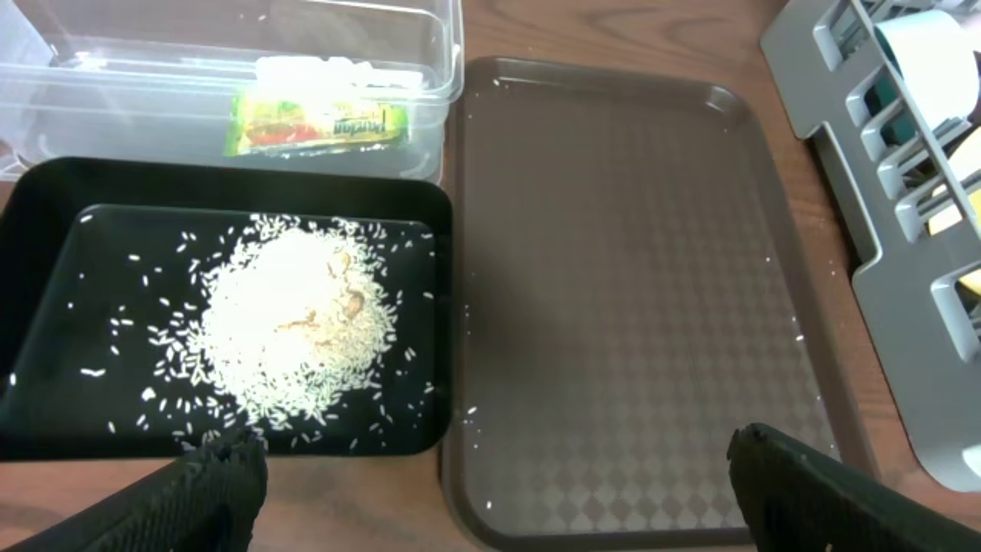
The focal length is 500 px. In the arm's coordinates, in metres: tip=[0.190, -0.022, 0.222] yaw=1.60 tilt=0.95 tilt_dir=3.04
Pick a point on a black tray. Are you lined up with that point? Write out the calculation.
Black tray: pixel (147, 200)
Going straight down, the gripper lands at: (422, 509)
Offset right in the image ≈ -0.210 m
Offset up in the image ≈ 0.194 m
Image right, in the arm's axes = (cos(yaw), sin(yaw)) = (cos(1.60), sin(1.60)) = (-0.029, 1.000)
Image up, in the arm's axes = (-sin(yaw), cos(yaw)) = (-1.000, -0.029)
Move = offset right · image right + offset up · image up = -0.210 · (-0.029, 1.000) + 0.194 · (-1.000, -0.029) = (-0.188, -0.216) m
Target = tip + move = (0.190, -0.022) + (-0.188, -0.216) = (0.002, -0.238) m
Distance to move = √((-0.188)² + (-0.216)²) = 0.286 m
Lined up (within 0.02 m)? 0.286 ≥ 0.02, so no
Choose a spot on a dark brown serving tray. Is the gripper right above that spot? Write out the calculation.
Dark brown serving tray: pixel (646, 342)
Going straight down, the gripper lands at: (422, 509)
Offset right in the image ≈ 0.155 m
Offset up in the image ≈ 0.115 m
Image right, in the arm's axes = (cos(yaw), sin(yaw)) = (cos(1.60), sin(1.60)) = (-0.029, 1.000)
Image up, in the arm's axes = (-sin(yaw), cos(yaw)) = (-1.000, -0.029)
Move = offset right · image right + offset up · image up = 0.155 · (-0.029, 1.000) + 0.115 · (-1.000, -0.029) = (-0.119, 0.152) m
Target = tip + move = (0.190, -0.022) + (-0.119, 0.152) = (0.071, 0.130) m
Distance to move = √((-0.119)² + 0.152²) = 0.193 m
Lined up (within 0.02 m)? 0.193 ≥ 0.02, so no
